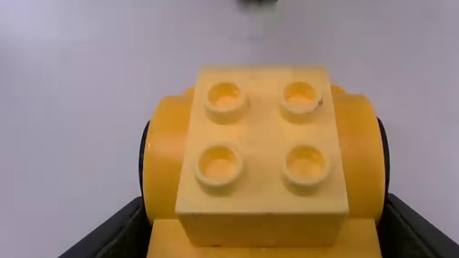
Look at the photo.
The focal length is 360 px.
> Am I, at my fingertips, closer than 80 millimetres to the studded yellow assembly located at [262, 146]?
yes
